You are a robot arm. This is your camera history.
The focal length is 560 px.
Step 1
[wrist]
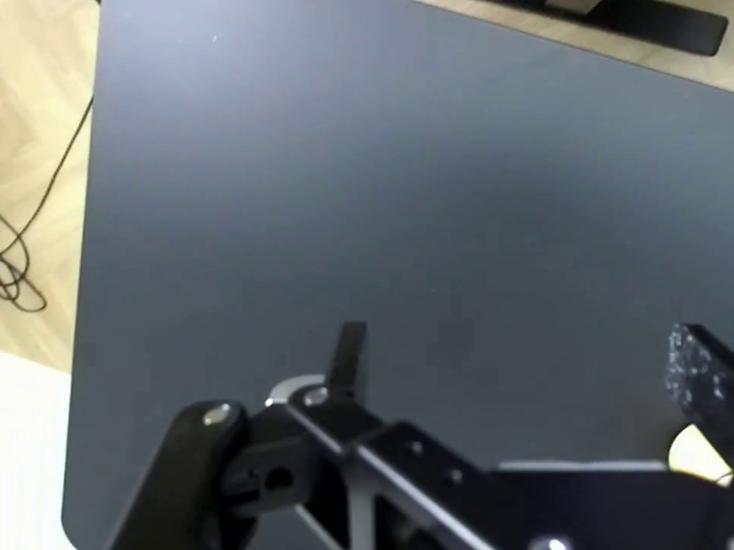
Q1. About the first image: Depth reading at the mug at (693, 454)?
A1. 18 in

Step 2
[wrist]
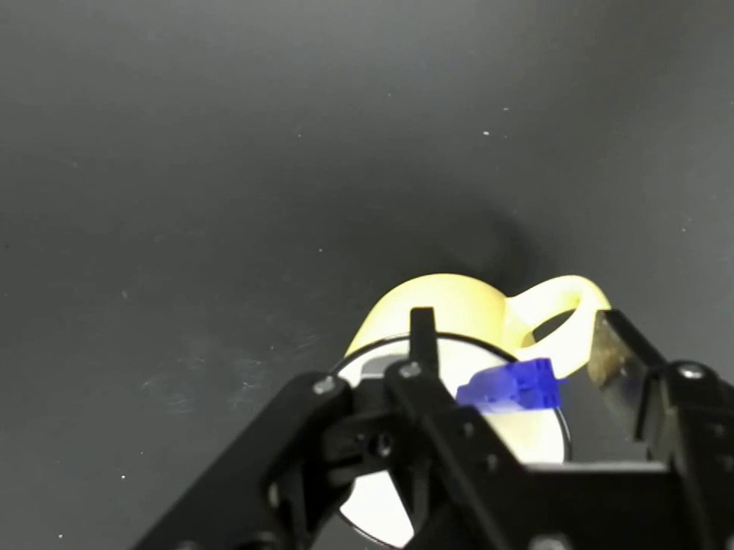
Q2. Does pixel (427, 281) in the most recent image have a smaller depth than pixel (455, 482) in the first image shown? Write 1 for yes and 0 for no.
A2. 0

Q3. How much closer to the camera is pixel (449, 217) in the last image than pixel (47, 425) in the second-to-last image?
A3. 58 in

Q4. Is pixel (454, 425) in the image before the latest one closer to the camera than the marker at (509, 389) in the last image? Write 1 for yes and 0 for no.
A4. 0

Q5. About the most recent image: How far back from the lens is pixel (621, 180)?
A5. 10 in

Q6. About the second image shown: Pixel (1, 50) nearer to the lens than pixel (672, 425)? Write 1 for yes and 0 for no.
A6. 0

